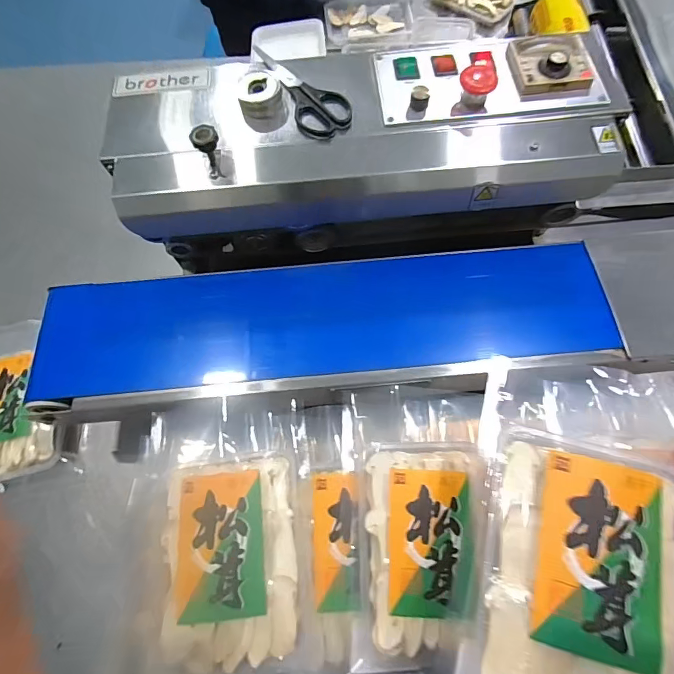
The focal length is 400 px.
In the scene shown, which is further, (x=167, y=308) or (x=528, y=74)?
(x=167, y=308)

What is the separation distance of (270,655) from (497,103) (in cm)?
56.5

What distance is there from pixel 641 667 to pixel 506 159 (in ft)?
1.347

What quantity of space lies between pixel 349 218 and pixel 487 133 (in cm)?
16.9

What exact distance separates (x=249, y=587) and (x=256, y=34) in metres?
0.895

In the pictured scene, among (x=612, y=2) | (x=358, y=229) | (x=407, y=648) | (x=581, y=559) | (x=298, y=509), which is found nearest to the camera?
(x=581, y=559)

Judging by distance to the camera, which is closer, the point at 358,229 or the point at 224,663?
the point at 224,663

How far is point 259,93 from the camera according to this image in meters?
0.420

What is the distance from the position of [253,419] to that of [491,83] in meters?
0.424

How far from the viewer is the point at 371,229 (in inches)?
19.42

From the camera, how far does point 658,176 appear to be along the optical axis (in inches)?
17.94

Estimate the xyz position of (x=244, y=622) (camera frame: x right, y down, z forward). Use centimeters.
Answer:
(-8.0, 24.6, 35.9)

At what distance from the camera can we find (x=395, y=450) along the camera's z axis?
411mm

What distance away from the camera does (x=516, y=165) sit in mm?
400

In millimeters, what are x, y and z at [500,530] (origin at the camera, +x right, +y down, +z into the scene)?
(118, 139, 296)

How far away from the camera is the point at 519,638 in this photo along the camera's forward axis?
0.873 ft

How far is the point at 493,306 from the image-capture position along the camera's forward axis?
0.566m

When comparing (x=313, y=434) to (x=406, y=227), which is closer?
(x=313, y=434)

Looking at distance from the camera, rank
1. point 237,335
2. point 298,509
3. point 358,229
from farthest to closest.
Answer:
point 237,335 → point 358,229 → point 298,509

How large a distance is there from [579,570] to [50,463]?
59.4 cm

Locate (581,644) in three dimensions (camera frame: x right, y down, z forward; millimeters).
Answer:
(154, 193, 259)

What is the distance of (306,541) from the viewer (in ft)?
1.306

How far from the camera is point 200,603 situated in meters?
0.362
